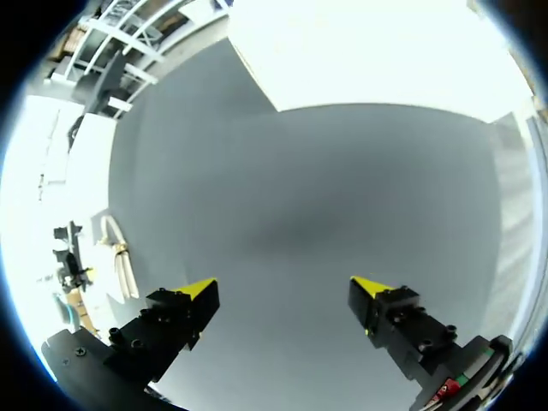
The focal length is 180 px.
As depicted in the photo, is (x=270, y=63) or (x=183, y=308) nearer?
(x=183, y=308)

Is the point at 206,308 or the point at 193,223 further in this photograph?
the point at 193,223

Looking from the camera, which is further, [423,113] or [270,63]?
[423,113]

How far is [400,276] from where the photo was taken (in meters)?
0.182

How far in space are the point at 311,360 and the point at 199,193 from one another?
313 millimetres

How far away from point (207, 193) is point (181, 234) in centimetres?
8.7

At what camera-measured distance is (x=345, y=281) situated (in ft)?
0.660

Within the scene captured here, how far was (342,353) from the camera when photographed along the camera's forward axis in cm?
19.9

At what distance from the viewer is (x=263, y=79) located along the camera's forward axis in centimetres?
14.8

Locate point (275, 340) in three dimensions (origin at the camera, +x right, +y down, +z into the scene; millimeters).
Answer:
(-12, 194, 226)

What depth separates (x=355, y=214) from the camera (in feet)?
0.648

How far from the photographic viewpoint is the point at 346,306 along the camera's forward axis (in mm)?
200

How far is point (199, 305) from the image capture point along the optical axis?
0.278 ft

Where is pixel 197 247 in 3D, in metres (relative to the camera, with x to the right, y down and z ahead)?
(-0.133, 0.055, 0.258)

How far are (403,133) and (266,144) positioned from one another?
0.180 metres

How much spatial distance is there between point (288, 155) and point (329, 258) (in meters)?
0.134

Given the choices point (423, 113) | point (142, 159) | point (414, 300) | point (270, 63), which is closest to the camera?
point (414, 300)

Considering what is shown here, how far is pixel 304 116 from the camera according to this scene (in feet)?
0.688

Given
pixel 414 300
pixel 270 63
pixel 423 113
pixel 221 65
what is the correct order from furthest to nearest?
pixel 221 65
pixel 423 113
pixel 270 63
pixel 414 300

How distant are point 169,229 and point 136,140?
271mm

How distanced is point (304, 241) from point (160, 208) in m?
0.265

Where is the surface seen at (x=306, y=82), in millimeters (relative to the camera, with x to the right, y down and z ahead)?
(26, -145, 164)

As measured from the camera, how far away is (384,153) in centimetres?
18.5
